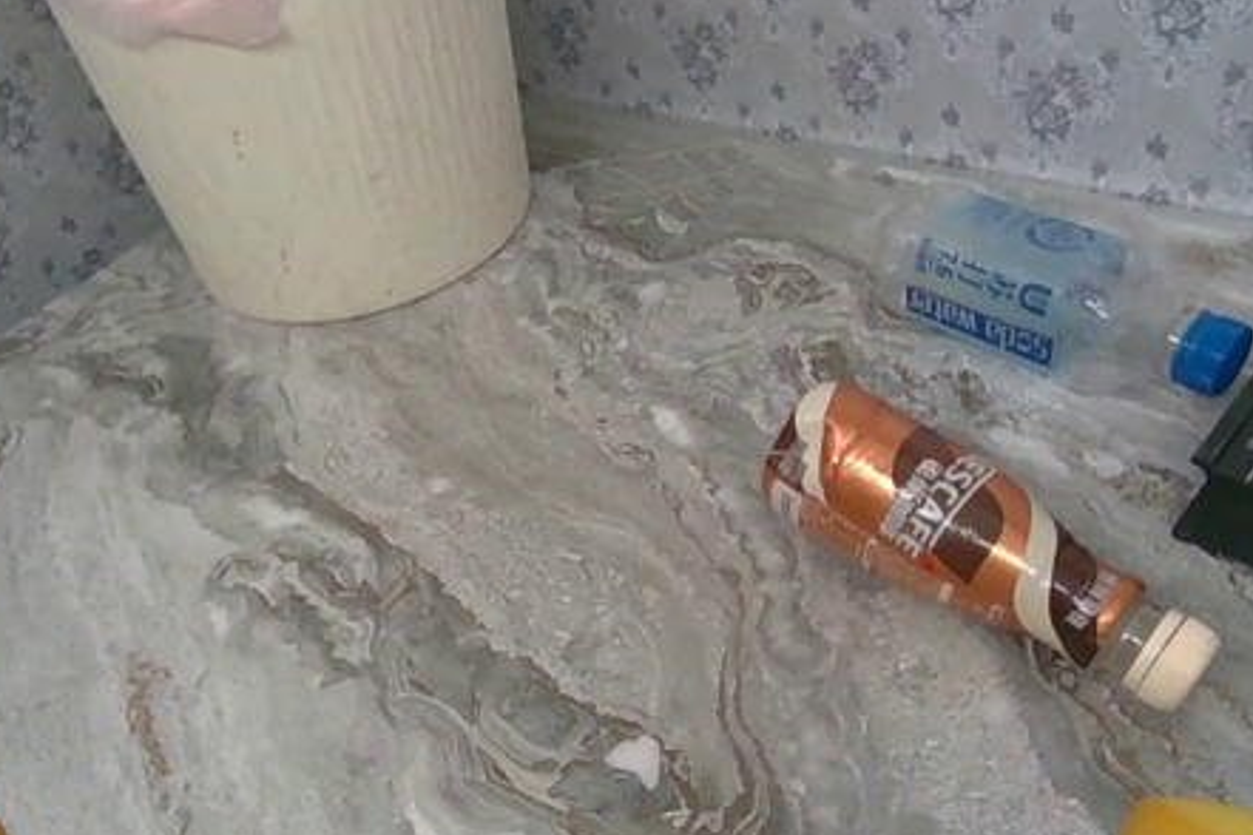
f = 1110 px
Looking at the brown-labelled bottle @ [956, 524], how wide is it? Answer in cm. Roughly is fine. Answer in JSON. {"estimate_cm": 5}
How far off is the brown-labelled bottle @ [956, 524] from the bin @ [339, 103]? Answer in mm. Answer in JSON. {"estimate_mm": 357}
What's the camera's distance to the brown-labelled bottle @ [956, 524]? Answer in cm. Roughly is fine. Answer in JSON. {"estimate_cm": 39}
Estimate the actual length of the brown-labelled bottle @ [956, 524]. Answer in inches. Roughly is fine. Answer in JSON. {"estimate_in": 6}
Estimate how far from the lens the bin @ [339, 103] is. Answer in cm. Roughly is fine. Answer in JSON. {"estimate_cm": 55}
